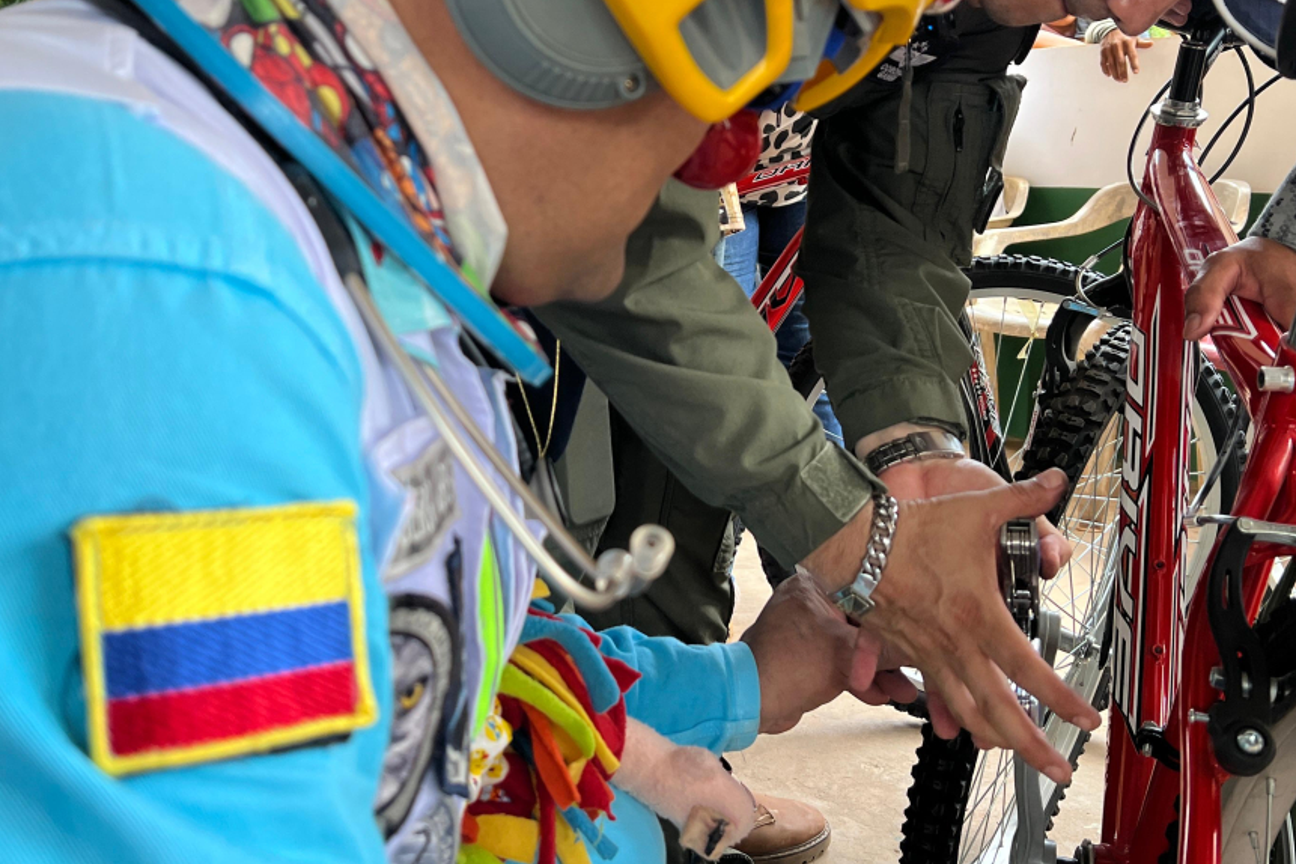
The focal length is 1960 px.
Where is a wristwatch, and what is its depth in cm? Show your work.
Location: (872, 559)
Edge pixels: (851, 619), (893, 497)
Apparent size = √((893 − 851)² + (619 − 497)²) = 129 px
True size ≈ 7.7 cm
Depth = focal length × true size ÷ apparent size = 1960 × 7.7 ÷ 129 = 117.0 cm
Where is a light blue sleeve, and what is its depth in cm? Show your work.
Location: (690, 688)
Edge pixels: (598, 635), (757, 726)
Apparent size = √((757 − 598)² + (726 − 635)²) = 183 px
True size ≈ 10.3 cm
Depth = focal length × true size ÷ apparent size = 1960 × 10.3 ÷ 183 = 110.3 cm
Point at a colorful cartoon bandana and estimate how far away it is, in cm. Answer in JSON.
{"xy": [322, 54], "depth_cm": 69.7}
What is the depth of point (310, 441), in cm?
61.1
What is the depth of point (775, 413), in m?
1.202
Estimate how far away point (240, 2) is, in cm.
69.0
